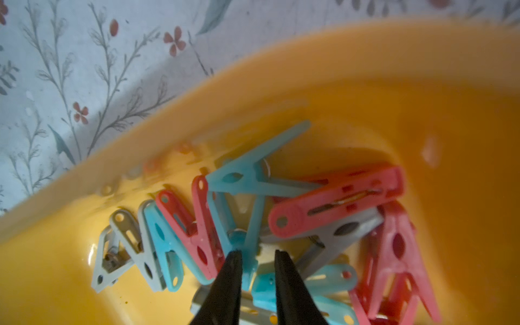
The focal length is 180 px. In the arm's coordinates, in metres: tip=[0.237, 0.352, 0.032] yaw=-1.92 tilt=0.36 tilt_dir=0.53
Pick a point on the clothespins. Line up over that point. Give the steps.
Clothespins: pixel (253, 222)
Spot straight below the gripper: (263, 250)
Error right in the image ≈ -0.004 m
Error up in the image ≈ 0.019 m
Image right, in the arm's axes = (cos(yaw), sin(yaw)) = (cos(-1.92), sin(-1.92)) = (-0.342, -0.940)
Image up, in the arm's axes = (-sin(yaw), cos(yaw)) = (0.940, -0.342)
Move = error right · image right + error up · image up = -0.004 · (-0.342, -0.940) + 0.019 · (0.940, -0.342) = (0.019, -0.003) m
Target = tip + move = (0.237, 0.352) + (0.019, -0.003) = (0.256, 0.349) m
Distance to move = √(0.019² + (-0.003)²) = 0.019 m
Lined up before the move (within 0.02 m)? 0.019 < 0.02, so yes
